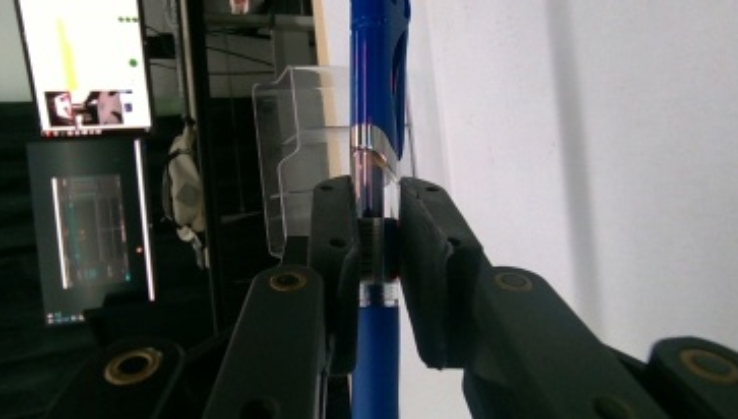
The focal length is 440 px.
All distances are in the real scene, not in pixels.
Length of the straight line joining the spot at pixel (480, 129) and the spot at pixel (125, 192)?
I get 168.4 cm.
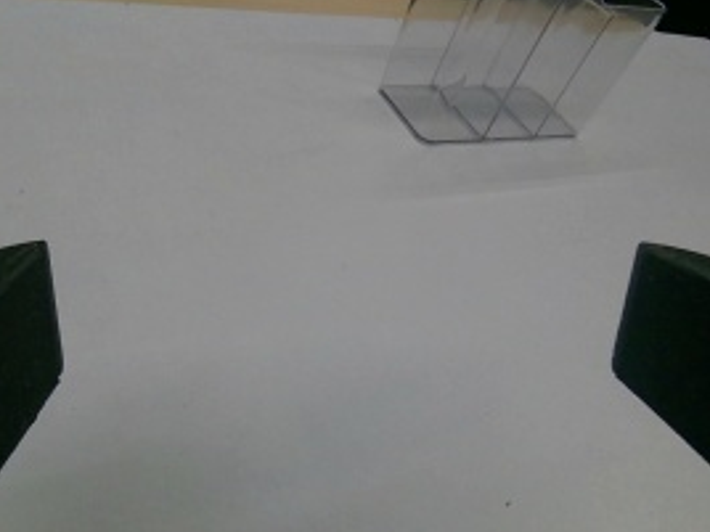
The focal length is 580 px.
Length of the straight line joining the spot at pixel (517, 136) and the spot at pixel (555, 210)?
I get 6.2 cm.
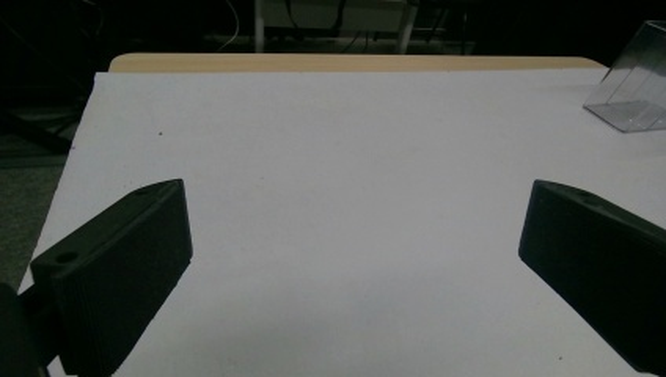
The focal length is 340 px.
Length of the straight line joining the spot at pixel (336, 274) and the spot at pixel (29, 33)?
I get 132.5 cm.
